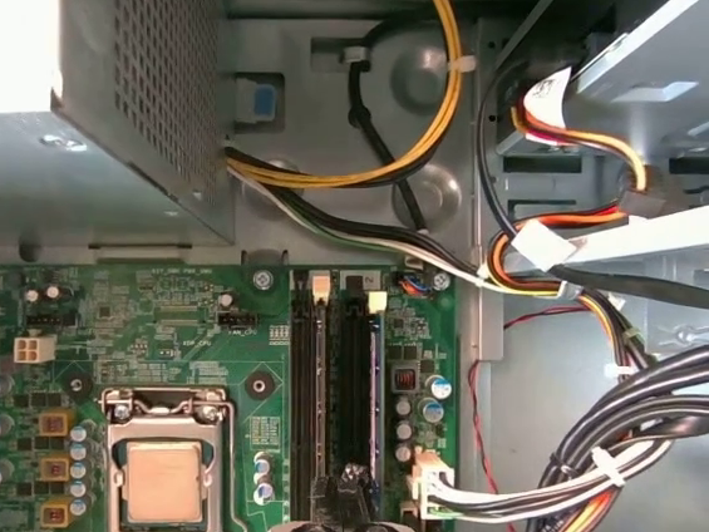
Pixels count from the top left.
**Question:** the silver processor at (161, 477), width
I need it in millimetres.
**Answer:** Somewhere near 31 millimetres.

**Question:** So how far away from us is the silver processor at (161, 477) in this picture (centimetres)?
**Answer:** Looks like 19.7 centimetres.

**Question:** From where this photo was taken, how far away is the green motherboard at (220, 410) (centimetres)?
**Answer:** 20.0 centimetres or so.

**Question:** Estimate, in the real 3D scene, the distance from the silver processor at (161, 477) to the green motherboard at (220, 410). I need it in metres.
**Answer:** I'd say 0.035 metres.

